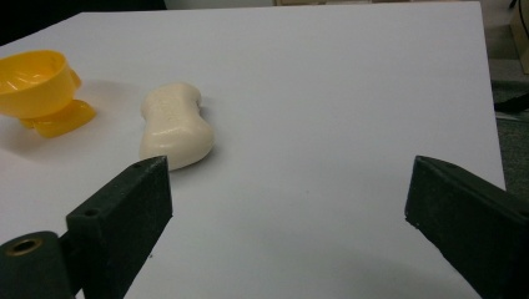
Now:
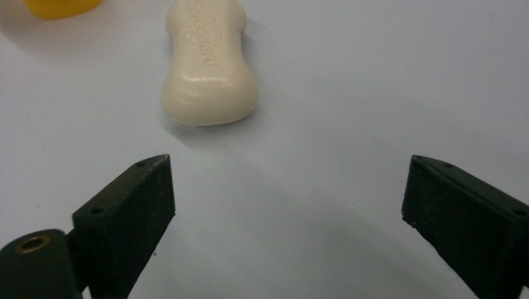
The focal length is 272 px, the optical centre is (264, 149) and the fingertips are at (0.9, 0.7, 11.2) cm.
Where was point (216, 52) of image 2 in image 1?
[176, 113]
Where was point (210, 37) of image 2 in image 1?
[171, 106]
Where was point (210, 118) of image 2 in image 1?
[177, 159]
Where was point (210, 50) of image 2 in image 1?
[171, 112]
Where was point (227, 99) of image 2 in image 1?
[188, 140]
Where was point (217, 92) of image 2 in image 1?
[179, 137]
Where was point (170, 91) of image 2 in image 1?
[145, 146]
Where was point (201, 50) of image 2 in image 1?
[165, 114]
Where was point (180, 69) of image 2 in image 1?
[150, 129]
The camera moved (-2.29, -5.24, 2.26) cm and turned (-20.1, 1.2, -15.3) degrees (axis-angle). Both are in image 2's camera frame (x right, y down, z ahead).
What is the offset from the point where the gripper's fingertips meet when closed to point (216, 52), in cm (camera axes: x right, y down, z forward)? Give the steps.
In image 1: (176, 113)
Lens distortion: small
With the camera's turn undone = (176, 113) rotated by (20.1, -1.2, 15.3) degrees = (186, -21)
Disparity in y = -21 - 52 = -73 px
Pixels from centre = -21 - 149 = -170 px
Depth = (focal length * move down - pixels from centre * move ahead) / disparity = (272 * (-5.24) - (-170) * 2.26) / (-73) = (-1425.28 - (-384.2)) / (-73) = -1041.08 / (-73) = 14.3 cm
Right of the camera = (x - centre x) * depth / focal length = (216 - 264) * 14.3 / 272 = -2.5 cm
Down from the camera = (y - centre y) * depth / focal length = (52 - 149) * 14.3 / 272 = -5.1 cm
Offset = (right, down, depth) - fingertips = (-2.5, -5.1, 14.3) - (0.9, 0.7, 11.2) = (-3.4, -5.8, 3.1) cm
Between the fingers? no
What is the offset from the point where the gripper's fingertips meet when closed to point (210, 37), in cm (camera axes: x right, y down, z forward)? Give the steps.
In image 1: (171, 106)
Lens distortion: small
With the camera's turn undone = (171, 106) rotated by (20.1, -1.2, 15.3) degrees = (181, -31)
Disparity in y = -31 - 37 = -68 px
Pixels from centre = -31 - 149 = -180 px
Depth = (focal length * move down - pixels from centre * move ahead) / disparity = (272 * (-5.24) - (-180) * 2.26) / (-68) = (-1425.28 - (-406.8)) / (-68) = -1018.48 / (-68) = 15.0 cm
Right of the camera = (x - centre x) * depth / focal length = (210 - 264) * 15.0 / 272 = -3.0 cm
Down from the camera = (y - centre y) * depth / focal length = (37 - 149) * 15.0 / 272 = -6.2 cm
Offset = (right, down, depth) - fingertips = (-3.0, -6.2, 15.0) - (0.9, 0.7, 11.2) = (-3.9, -6.9, 3.8) cm
Between the fingers? no
